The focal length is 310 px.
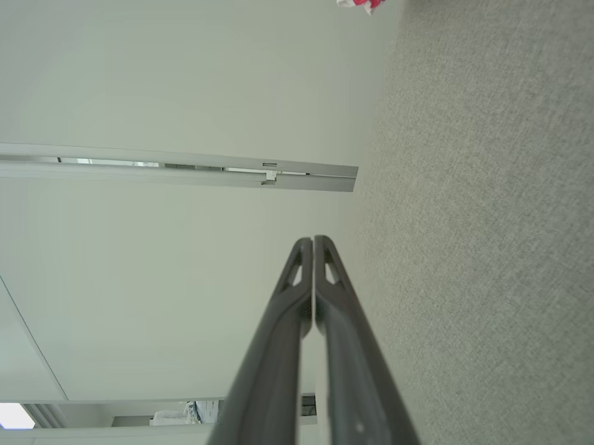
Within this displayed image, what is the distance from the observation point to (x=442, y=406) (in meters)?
0.206

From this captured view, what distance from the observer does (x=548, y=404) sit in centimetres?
13.4

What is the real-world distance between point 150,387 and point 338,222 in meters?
1.045

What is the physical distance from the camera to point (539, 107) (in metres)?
0.143

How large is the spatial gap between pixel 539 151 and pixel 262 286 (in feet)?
2.987

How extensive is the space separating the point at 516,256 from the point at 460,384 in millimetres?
93

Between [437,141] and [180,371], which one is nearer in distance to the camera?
[437,141]

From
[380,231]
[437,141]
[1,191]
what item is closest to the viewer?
[437,141]

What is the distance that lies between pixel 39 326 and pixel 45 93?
796 millimetres

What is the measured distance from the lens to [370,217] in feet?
1.157

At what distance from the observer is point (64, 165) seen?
0.739 meters

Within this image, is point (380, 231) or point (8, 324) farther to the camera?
point (8, 324)

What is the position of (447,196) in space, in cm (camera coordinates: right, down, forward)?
(10.5, -1.8, 21.0)

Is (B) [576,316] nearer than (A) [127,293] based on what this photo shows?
Yes

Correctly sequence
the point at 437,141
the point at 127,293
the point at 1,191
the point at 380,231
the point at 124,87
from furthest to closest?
the point at 127,293, the point at 1,191, the point at 124,87, the point at 380,231, the point at 437,141

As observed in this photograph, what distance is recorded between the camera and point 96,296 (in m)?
0.965

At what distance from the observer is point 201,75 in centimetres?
65.1

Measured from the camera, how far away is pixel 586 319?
0.395ft

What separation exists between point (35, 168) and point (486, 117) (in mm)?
938

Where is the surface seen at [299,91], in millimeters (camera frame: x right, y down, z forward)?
(7, -294, 683)

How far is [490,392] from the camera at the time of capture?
6.58 inches

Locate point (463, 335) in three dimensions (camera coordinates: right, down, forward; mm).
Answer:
(105, 71, 188)

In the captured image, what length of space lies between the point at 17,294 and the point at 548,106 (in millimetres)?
1306
